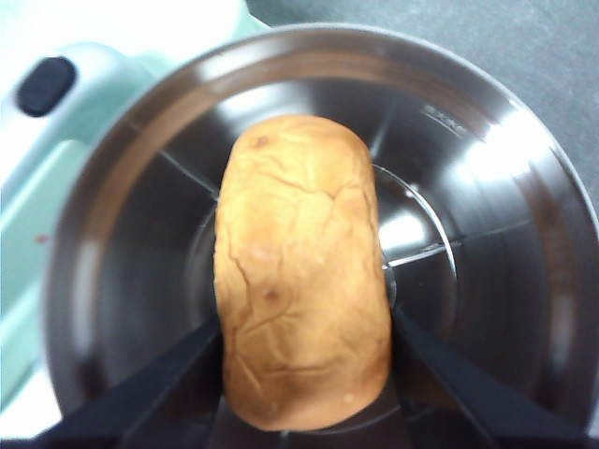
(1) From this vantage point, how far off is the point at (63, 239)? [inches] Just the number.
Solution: 4.8
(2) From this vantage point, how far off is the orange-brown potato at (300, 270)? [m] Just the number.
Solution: 0.101
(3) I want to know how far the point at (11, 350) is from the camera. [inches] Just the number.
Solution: 7.0
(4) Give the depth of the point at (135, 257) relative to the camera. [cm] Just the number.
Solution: 14.7
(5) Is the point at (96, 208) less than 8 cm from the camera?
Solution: No.
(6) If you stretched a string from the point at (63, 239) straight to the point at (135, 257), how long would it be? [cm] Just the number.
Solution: 2.9
